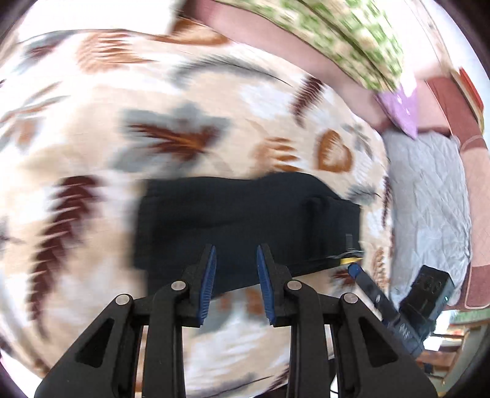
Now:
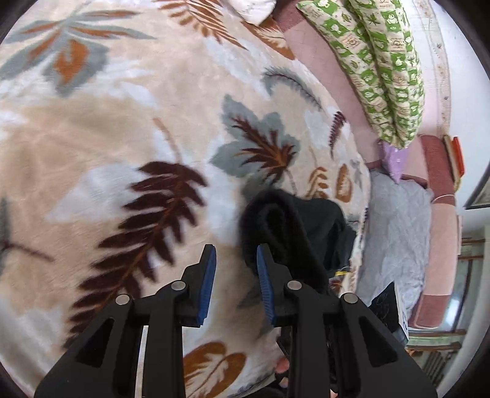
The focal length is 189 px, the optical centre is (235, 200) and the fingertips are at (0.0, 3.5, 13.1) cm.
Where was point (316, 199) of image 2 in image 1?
[273, 175]
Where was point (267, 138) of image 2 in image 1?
[174, 129]
